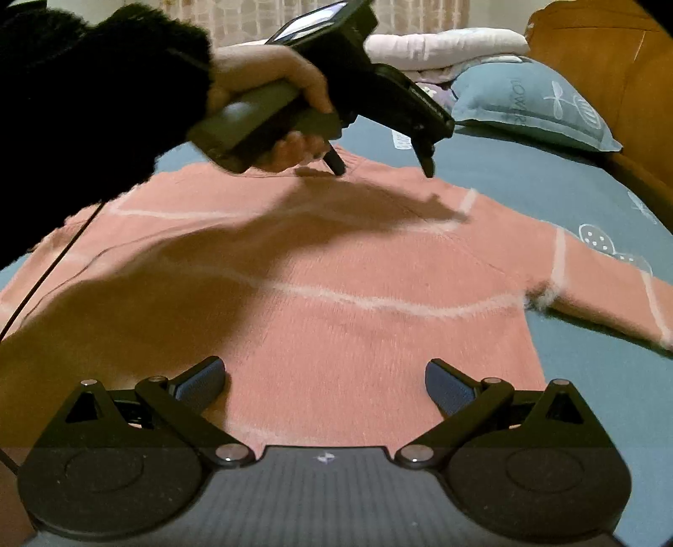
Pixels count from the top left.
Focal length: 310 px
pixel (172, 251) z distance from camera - 225 millimetres
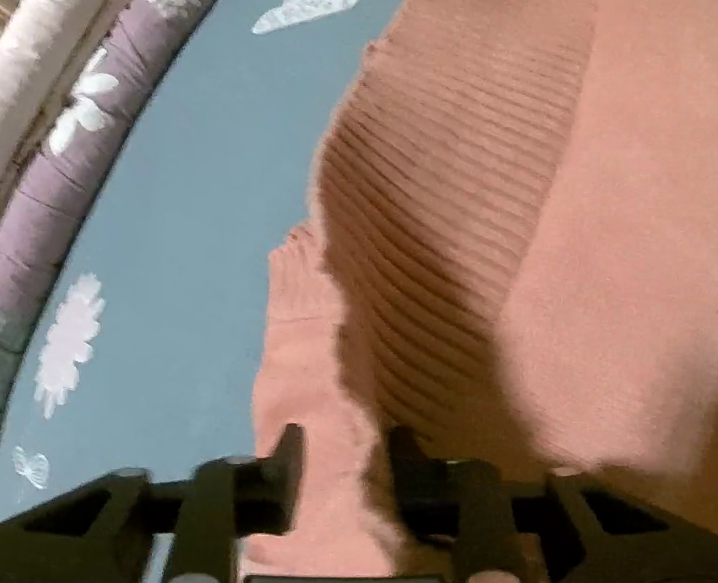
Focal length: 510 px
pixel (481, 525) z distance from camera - 77 millimetres
